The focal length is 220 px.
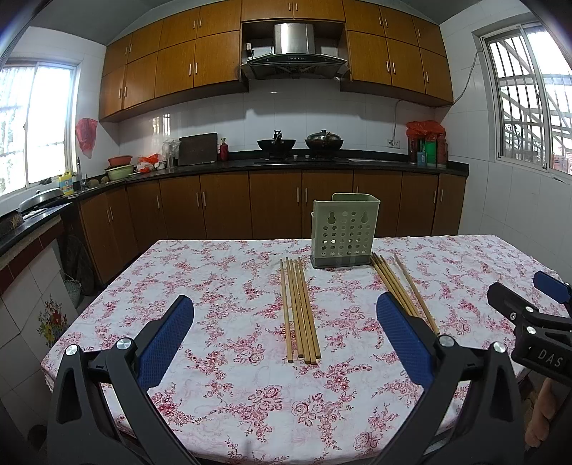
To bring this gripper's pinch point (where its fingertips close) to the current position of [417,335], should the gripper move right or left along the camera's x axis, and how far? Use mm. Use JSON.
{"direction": "right", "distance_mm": 54}

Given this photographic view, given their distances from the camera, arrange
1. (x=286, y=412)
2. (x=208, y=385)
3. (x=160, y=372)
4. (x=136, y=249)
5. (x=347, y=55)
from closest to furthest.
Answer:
(x=160, y=372), (x=286, y=412), (x=208, y=385), (x=347, y=55), (x=136, y=249)

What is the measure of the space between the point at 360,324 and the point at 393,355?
7.4 cm

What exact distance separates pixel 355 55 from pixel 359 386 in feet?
6.846

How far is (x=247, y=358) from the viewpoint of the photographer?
0.242 metres

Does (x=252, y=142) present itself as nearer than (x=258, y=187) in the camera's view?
No

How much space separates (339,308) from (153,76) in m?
2.288

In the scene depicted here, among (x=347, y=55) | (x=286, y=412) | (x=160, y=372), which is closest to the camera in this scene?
(x=160, y=372)

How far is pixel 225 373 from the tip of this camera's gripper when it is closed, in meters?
0.175

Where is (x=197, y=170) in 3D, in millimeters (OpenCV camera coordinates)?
(-658, -462, 1527)

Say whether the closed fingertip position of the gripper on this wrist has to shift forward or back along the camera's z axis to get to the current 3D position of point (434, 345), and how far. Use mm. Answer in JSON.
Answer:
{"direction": "back", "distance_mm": 68}

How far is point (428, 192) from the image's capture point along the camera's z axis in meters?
1.552

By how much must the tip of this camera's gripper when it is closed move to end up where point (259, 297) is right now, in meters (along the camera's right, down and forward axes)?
(-0.045, 0.076, 0.235)

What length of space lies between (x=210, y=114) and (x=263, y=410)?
229.8 centimetres

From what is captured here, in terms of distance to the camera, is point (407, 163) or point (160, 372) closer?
point (160, 372)

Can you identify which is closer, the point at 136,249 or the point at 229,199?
the point at 229,199

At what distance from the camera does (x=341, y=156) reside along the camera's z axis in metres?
2.021

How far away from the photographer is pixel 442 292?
0.336 metres

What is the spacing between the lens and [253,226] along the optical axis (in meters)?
1.671

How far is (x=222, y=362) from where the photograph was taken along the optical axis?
0.768 feet

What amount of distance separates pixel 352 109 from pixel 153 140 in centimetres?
210.4

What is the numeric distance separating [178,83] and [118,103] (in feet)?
2.448

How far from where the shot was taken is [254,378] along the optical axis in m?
0.214

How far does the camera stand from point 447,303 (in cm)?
30.4

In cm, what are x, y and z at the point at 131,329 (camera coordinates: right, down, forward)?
(-24.2, 15.4, 26.1)

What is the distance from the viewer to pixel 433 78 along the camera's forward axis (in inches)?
52.88

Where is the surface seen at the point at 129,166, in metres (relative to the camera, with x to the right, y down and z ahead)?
(-1.658, -0.701, 1.840)
